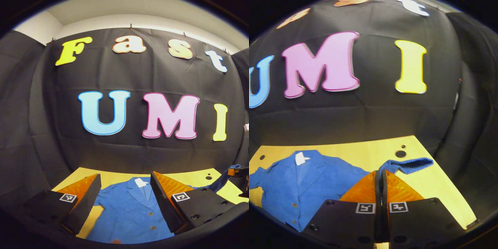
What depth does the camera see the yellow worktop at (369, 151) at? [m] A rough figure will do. 0.52 metres
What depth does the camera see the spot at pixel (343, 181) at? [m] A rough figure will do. 0.33 metres
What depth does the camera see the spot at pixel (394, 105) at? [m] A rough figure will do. 0.50 metres
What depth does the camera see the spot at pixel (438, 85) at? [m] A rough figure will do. 0.46 metres
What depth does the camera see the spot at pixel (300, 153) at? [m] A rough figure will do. 0.48 metres
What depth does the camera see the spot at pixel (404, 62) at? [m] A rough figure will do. 0.38 metres
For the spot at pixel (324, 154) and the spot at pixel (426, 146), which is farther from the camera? the spot at pixel (426, 146)
